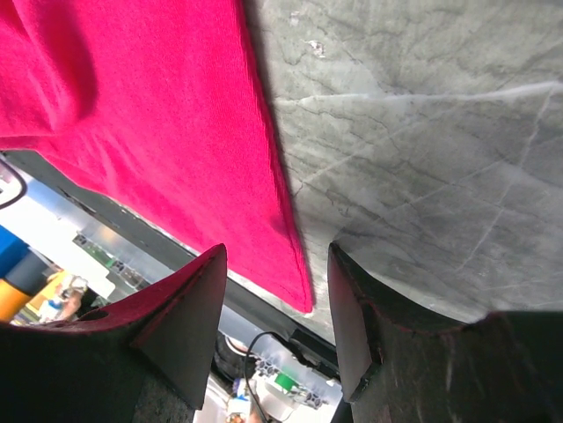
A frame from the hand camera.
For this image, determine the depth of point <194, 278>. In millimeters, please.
Approximately 103 millimeters
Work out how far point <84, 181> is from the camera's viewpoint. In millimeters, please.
Approximately 264 millimeters
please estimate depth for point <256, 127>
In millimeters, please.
Approximately 108 millimeters
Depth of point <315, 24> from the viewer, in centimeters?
Approximately 7.2 centimeters
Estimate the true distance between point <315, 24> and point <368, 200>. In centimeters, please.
Approximately 5.5 centimeters
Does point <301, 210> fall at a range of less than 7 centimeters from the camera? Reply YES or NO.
NO
